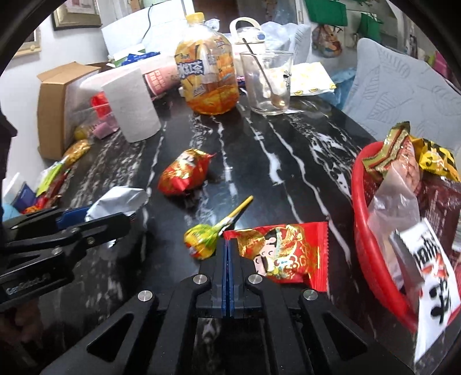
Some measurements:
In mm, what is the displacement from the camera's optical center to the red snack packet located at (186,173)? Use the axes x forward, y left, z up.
(166, 38, 22)

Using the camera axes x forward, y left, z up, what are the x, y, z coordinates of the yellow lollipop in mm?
(126, 19, -30)

